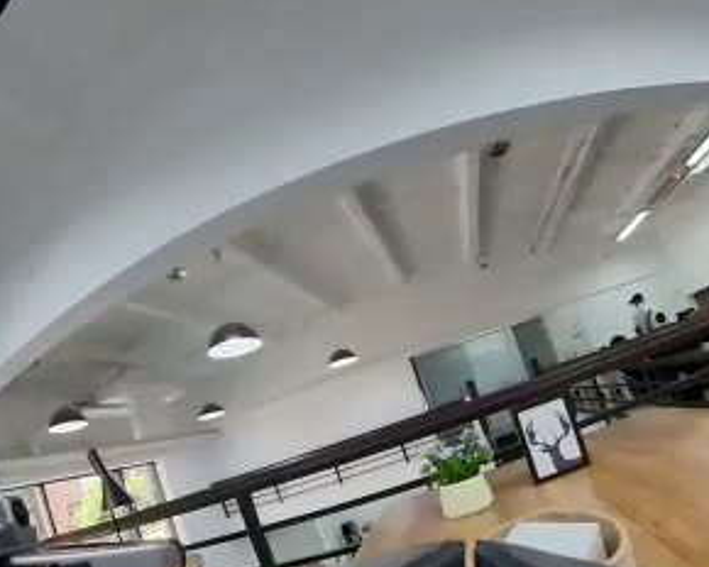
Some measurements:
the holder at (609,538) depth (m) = 0.26
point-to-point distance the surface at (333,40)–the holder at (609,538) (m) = 2.42
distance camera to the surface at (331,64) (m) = 1.95
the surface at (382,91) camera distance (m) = 1.79
